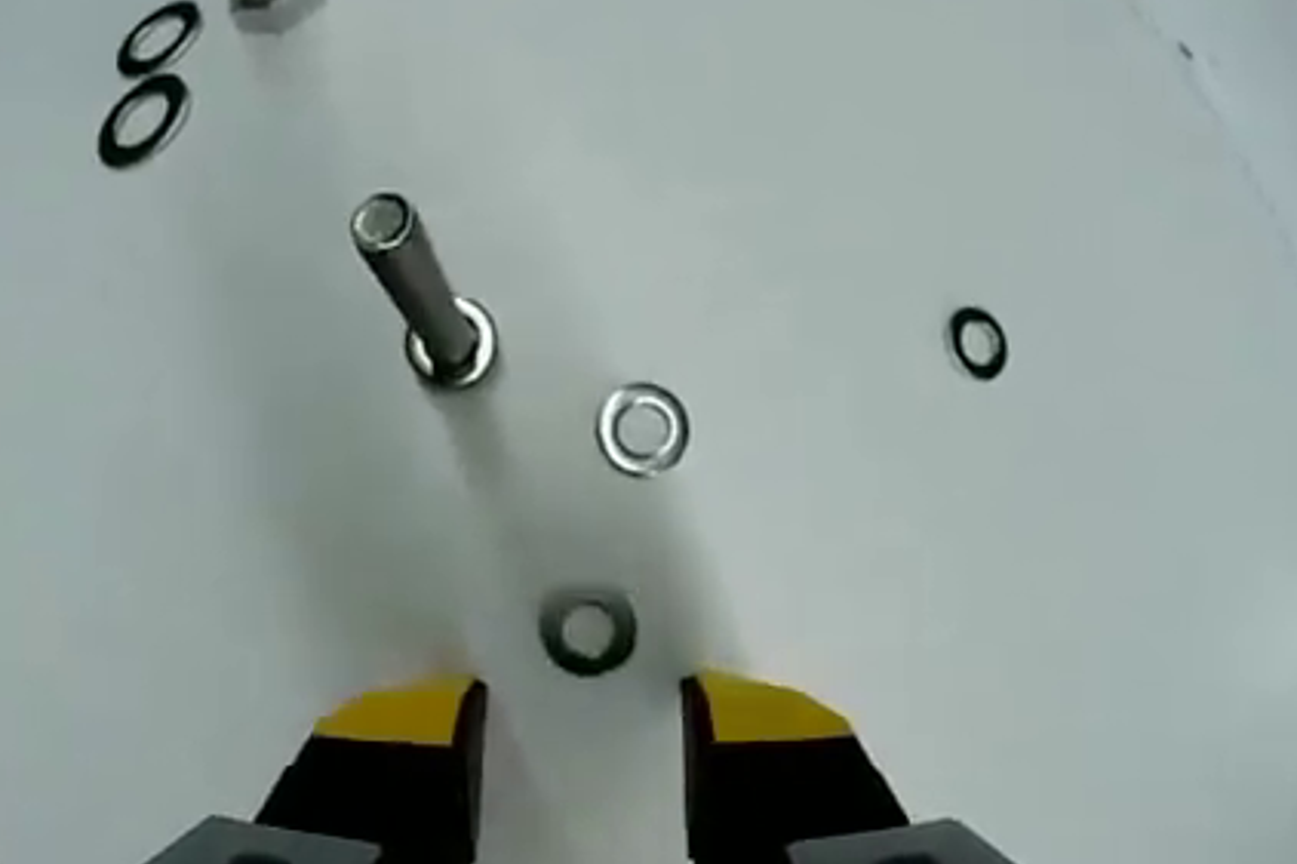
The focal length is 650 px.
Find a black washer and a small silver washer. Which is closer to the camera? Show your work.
Black washer: at (118, 152), depth ~ 16.0 cm
Small silver washer: at (637, 398), depth ~ 13.8 cm
Compare the depths: 13.8 < 16.0
Closer to the camera: small silver washer
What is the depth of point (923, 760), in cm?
11.6
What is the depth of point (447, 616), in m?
0.128
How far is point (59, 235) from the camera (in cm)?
15.5
